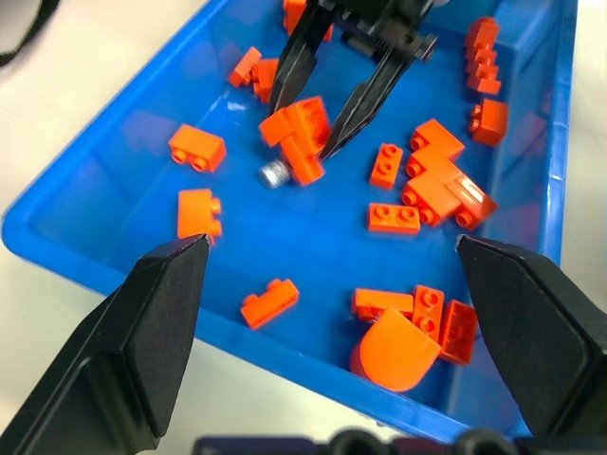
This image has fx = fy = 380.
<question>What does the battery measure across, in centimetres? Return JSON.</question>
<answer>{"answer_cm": 1.9}</answer>
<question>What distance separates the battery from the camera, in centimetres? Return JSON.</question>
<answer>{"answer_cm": 22.5}</answer>
